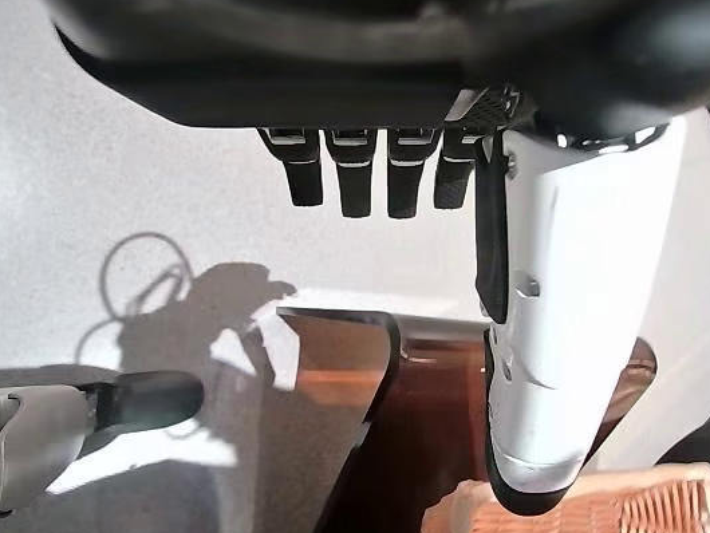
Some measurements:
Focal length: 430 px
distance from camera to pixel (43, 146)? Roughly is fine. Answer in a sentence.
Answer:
Pixel (43, 146) is at a depth of 0.56m.
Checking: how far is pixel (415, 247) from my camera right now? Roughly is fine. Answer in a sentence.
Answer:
Judging by eye, pixel (415, 247) is 0.73m from the camera.
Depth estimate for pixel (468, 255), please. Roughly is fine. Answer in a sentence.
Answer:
Pixel (468, 255) is at a depth of 0.77m.
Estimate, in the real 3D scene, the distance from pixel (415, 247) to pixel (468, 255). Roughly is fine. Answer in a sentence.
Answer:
The 3D distance between pixel (415, 247) and pixel (468, 255) comes to 0.11m.
